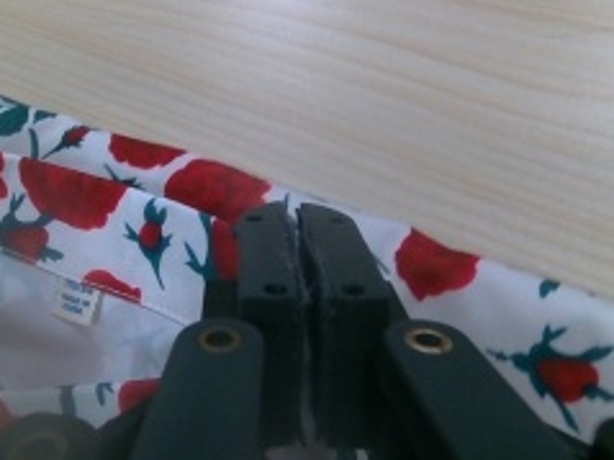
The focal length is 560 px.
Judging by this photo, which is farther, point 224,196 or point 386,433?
point 224,196

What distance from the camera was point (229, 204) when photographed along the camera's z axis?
0.17 meters

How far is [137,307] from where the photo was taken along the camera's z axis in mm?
151

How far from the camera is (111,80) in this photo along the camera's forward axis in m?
0.23

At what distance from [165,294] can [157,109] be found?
99mm

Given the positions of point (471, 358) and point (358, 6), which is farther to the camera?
point (358, 6)

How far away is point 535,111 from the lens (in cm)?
20.3

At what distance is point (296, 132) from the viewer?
207mm

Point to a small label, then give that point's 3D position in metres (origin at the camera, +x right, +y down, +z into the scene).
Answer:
[75,301], at (-0.066, 0.021, 0.154)

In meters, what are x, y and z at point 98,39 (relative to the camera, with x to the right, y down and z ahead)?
(-0.095, -0.087, 0.243)

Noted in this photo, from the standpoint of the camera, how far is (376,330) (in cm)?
8.1

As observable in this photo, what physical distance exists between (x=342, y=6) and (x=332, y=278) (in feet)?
0.61

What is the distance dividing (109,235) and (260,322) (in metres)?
0.09

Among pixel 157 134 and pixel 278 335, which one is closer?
pixel 278 335

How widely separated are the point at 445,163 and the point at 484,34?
66 millimetres

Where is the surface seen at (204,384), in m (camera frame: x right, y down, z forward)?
(-0.012, 0.017, 0.061)

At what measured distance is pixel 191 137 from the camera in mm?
208

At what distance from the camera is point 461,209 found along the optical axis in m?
0.18
